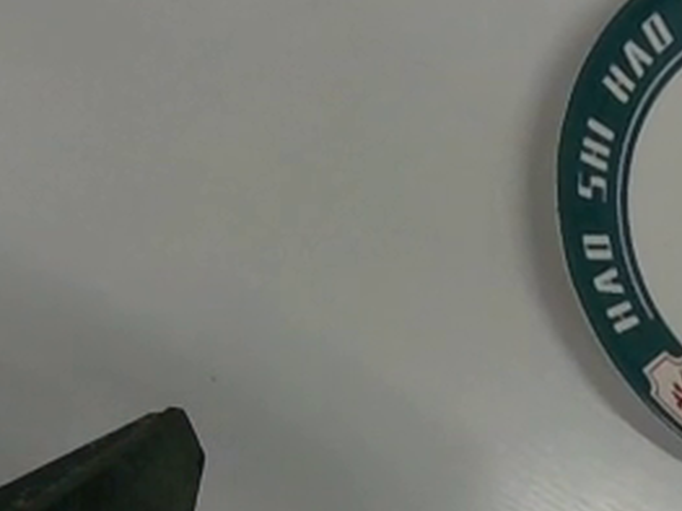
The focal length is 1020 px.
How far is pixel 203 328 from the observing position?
0.294 meters

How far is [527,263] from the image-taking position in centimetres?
29.8

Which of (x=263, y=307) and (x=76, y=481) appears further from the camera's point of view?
(x=263, y=307)

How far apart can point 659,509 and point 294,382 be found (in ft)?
0.364

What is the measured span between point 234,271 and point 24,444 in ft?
0.234

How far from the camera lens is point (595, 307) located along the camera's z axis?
280mm

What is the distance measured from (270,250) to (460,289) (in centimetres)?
5.5

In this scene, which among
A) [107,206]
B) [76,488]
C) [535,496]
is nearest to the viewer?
[76,488]

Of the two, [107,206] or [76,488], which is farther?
[107,206]

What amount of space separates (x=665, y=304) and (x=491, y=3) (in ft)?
0.356

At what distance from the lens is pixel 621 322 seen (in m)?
0.282

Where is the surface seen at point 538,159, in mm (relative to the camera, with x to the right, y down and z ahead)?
(60, -29, 306)

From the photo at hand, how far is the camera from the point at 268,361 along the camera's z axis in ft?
0.956

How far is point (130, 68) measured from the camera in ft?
1.025

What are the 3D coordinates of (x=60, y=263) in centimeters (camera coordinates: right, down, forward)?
(-7.5, 0.3, 29.8)

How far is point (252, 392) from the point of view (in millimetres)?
290

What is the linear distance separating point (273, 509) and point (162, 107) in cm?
11.9

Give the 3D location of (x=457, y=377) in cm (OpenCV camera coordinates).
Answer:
(3.3, 3.5, 29.0)

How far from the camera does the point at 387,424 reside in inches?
11.31

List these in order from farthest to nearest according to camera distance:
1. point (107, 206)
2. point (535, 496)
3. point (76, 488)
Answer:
point (107, 206) → point (535, 496) → point (76, 488)

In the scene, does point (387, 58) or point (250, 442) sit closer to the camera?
point (250, 442)

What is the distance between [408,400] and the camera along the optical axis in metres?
0.289

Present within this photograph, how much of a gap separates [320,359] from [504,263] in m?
0.060
